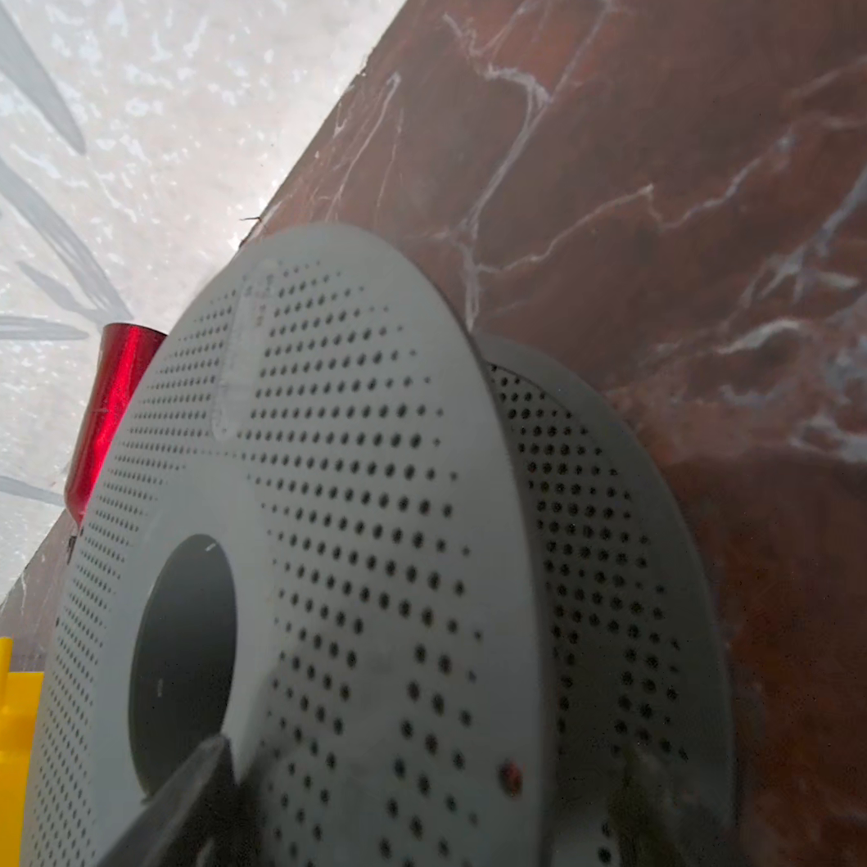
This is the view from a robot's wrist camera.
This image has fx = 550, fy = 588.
Give me the fingertip distance to the grey perforated spool @ (x=375, y=461). (Unit: centimeters)

Approximately 5 cm.

